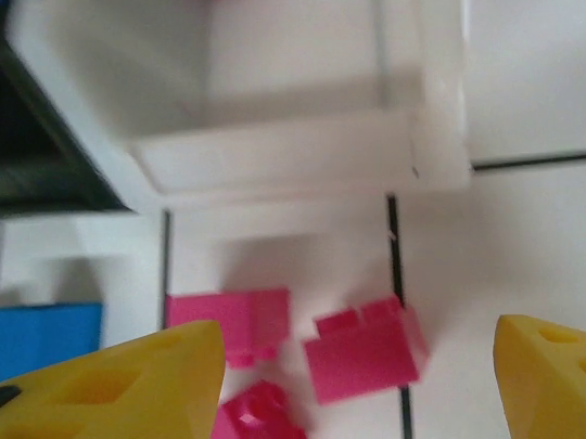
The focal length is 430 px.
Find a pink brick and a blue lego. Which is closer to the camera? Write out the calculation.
Pink brick: at (252, 317), depth: about 13.7 cm
Blue lego: at (41, 336), depth: about 15.8 cm
Comparison: 13.7 < 15.8
Closer: pink brick
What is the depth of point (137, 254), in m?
0.189
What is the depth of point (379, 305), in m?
0.142
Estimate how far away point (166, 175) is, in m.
0.151
